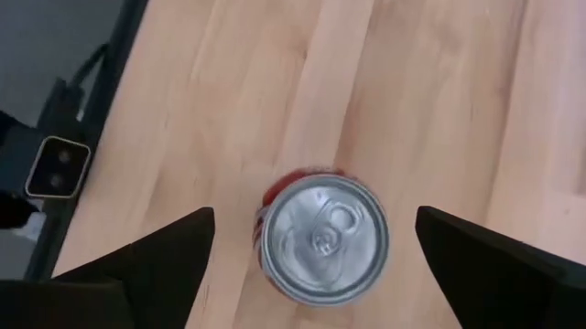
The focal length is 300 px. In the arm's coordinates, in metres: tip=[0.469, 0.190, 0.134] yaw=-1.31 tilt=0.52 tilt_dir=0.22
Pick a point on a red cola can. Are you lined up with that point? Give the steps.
Red cola can: pixel (322, 239)
Going straight down, the gripper lands at: (314, 216)
Gap right in the picture ≈ 0.003 m
Gap up in the picture ≈ -0.009 m
Picture right, in the arm's axes = (cos(yaw), sin(yaw)) = (cos(-1.31), sin(-1.31)) = (0.258, -0.966)
Picture up, in the arm's axes = (-sin(yaw), cos(yaw)) = (0.966, 0.258)
Move = gap right × picture right + gap up × picture up = 0.003 × (0.258, -0.966) + (-0.009) × (0.966, 0.258) = (-0.008, -0.005) m
New position = tip + move = (0.469, 0.190) + (-0.008, -0.005) = (0.461, 0.185) m
Length of the move = √((-0.008)² + (-0.005)²) = 0.009 m
Lined up (within 0.02 m)? 0.009 < 0.02, so yes
